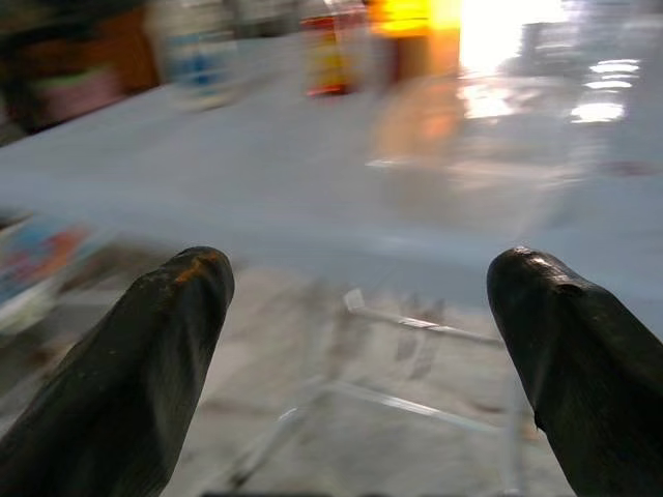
From the camera's point of view, which is nearer: the point at (634, 331) or the point at (411, 447)? the point at (634, 331)
From the camera's point of view, which is nearer: the point at (543, 366) or the point at (194, 58)? the point at (543, 366)
From the camera's point of view, which is nearer: the point at (334, 74) or the point at (597, 383)? the point at (597, 383)
Quick one: depth of the point at (311, 401)? 945 mm
How far from the point at (411, 447) is the point at (543, 366)? 872 mm
Please give distance of the point at (311, 401) from the point at (334, 74). 711 mm
